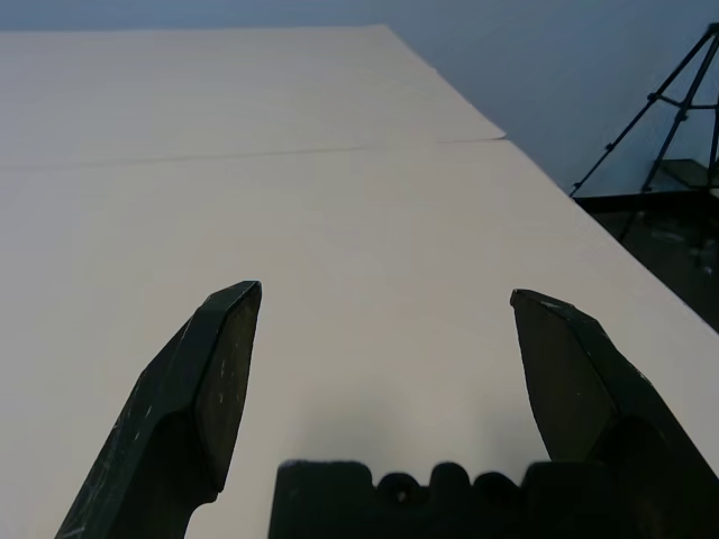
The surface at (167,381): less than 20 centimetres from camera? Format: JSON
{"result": true}
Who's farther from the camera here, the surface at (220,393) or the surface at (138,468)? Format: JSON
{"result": "surface at (220,393)"}
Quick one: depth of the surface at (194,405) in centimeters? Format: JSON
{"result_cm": 7.6}
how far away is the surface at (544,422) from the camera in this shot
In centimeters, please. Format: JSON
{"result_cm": 10.5}
